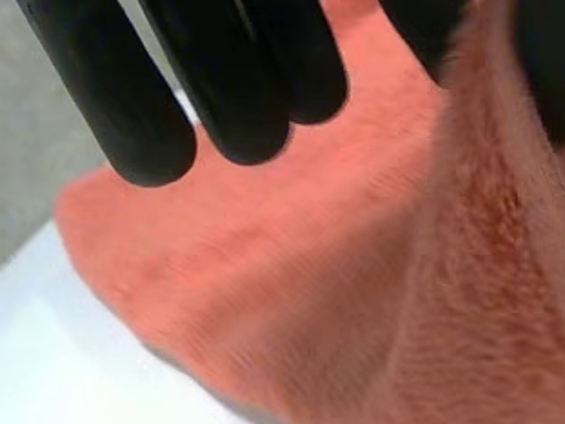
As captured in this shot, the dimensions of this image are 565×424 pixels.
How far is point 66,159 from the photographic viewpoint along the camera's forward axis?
62.5 centimetres

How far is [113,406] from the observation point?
0.290 metres

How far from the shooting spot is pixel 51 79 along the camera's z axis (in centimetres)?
61.1

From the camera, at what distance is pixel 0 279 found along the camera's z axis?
586 mm
